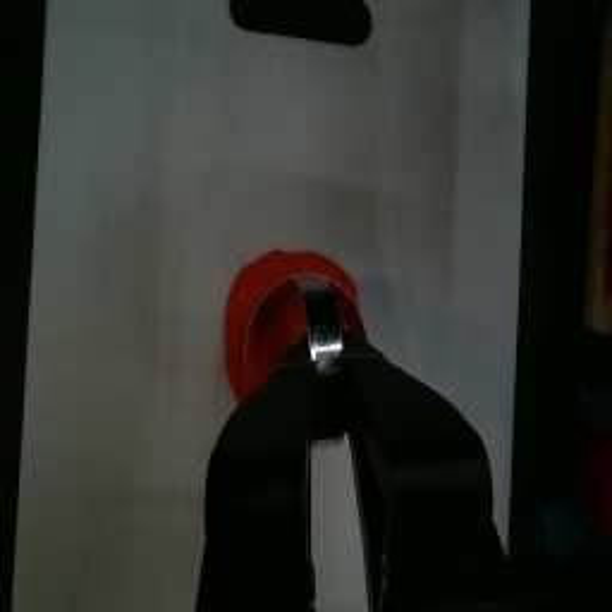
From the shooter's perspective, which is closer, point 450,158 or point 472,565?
point 472,565

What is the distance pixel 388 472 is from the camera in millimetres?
74

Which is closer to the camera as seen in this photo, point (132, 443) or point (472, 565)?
point (472, 565)

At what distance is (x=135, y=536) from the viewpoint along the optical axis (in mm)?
191

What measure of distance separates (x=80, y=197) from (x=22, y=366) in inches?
2.76

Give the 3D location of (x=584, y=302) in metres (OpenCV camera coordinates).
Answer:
(0.163, -0.002, 0.217)

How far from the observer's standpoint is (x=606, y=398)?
218mm

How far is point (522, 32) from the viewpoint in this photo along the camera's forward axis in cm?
21.5

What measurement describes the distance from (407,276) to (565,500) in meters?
0.136

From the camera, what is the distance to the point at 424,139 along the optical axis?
0.208m

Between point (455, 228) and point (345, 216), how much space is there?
0.206ft

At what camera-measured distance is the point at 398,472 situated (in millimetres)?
71

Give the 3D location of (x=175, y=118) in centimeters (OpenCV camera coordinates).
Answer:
(-6.8, -7.4, 19.5)

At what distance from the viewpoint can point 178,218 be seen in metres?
0.194

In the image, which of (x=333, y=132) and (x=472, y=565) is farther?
(x=333, y=132)

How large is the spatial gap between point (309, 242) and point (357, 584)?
0.462 feet

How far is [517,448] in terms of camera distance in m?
0.212

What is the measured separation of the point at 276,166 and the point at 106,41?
99mm

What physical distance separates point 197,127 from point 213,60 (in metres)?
0.028

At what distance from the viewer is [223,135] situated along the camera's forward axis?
19.7cm

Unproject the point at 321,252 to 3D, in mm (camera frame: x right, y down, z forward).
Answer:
(8, -22, 201)
